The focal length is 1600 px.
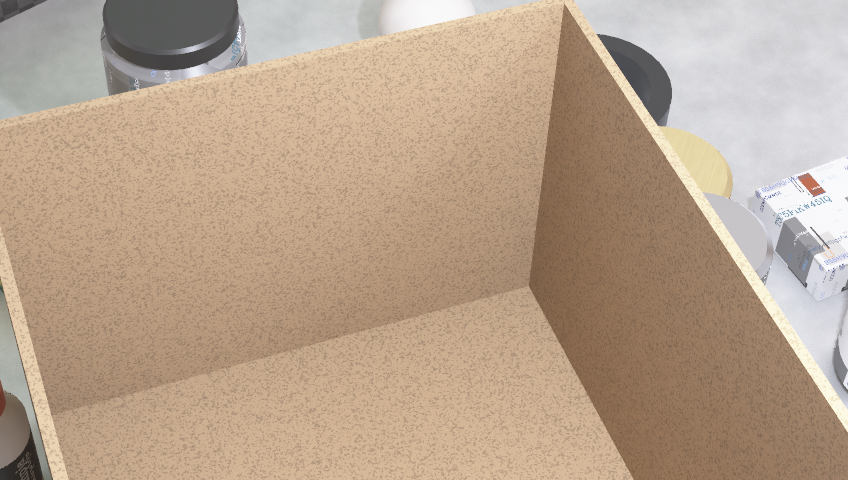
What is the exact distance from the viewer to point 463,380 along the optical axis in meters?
0.904

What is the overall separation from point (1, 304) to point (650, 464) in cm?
38.7

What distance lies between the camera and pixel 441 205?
869 millimetres

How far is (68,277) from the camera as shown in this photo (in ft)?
2.641

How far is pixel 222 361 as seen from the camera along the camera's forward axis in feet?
2.949

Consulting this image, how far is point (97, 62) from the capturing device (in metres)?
1.077

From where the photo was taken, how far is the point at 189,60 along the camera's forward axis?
880mm

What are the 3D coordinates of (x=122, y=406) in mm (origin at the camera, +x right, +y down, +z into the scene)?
(-167, 92, 884)

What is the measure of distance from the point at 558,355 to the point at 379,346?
0.103 meters

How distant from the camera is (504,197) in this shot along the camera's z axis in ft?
2.900

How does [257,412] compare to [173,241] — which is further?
[257,412]

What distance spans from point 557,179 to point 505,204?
0.133 ft

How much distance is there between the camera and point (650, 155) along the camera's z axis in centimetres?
73.7

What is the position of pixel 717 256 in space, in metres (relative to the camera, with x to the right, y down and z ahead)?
(0.128, 0.007, 0.695)

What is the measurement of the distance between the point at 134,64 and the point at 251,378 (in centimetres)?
18.7

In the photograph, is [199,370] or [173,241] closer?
[173,241]

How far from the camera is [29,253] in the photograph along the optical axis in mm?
783

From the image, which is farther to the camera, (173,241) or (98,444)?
(98,444)

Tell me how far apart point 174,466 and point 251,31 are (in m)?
0.361

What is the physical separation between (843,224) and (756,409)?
11.65 inches

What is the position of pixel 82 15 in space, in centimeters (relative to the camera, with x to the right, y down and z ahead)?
(-23.7, -15.6, 110.8)
